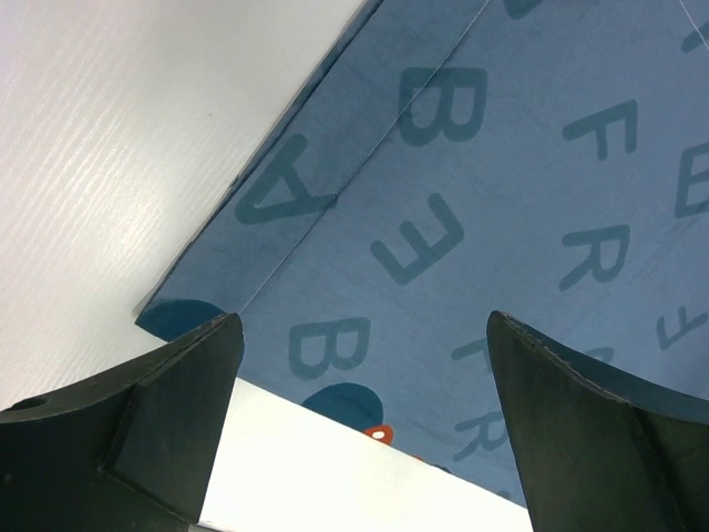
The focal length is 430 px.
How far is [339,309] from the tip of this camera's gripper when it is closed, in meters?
0.145

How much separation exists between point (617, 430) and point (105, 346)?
27.6 cm

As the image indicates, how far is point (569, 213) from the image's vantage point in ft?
1.014

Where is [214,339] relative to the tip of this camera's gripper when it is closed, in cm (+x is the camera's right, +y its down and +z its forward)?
(-4.3, 0.2, -2.6)

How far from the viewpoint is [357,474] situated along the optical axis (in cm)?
35.8

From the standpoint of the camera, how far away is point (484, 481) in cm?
40.2

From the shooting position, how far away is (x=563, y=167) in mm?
294

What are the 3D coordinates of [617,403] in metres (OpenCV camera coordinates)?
(0.043, 0.023, 0.072)

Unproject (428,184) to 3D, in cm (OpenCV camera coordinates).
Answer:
(4.3, -5.2, 27.4)

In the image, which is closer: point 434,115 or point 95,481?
point 95,481

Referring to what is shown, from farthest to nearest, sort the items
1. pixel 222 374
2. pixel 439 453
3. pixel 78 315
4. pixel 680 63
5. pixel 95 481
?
pixel 439 453 → pixel 680 63 → pixel 78 315 → pixel 222 374 → pixel 95 481

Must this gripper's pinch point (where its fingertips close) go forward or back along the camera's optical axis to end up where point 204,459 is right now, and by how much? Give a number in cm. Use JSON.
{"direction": "back", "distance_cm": 3.2}

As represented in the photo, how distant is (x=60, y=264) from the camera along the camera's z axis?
23.7 cm

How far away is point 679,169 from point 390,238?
22.9 centimetres

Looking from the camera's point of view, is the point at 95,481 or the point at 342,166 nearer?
the point at 95,481

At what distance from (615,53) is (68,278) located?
0.358 metres

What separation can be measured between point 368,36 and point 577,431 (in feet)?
0.716

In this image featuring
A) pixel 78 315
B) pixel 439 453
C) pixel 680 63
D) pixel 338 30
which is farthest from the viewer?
pixel 439 453

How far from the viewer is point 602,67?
0.895ft

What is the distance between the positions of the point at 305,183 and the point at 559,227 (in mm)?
187

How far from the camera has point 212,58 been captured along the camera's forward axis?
0.717ft

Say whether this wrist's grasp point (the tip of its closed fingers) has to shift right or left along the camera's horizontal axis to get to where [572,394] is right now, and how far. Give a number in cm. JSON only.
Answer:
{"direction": "right", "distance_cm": 4.2}

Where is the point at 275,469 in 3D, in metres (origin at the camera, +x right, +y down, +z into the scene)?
(-0.066, 0.157, 0.334)

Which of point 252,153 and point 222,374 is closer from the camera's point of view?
point 222,374

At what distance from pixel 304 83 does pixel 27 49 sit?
0.129m

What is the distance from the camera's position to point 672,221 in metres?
0.337

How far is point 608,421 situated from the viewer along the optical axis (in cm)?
7.4
